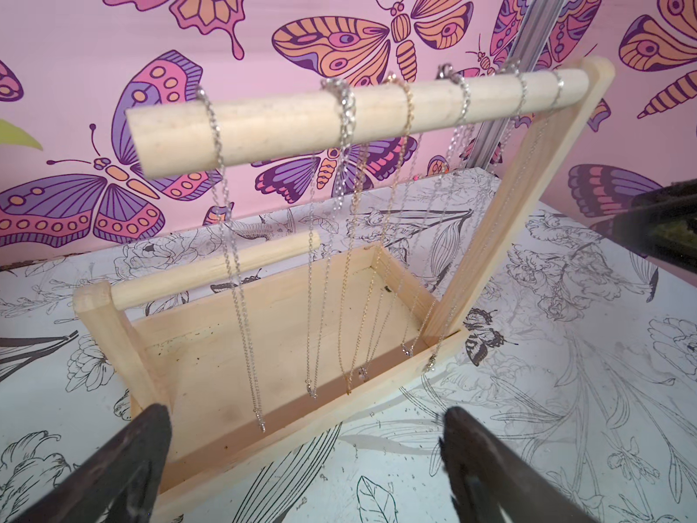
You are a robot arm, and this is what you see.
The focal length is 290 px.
The lateral correction needed for the jewelry display stand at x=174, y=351 is to the left.
Looking down the gripper's axis, the fingertips are behind the jewelry display stand by 162 mm.
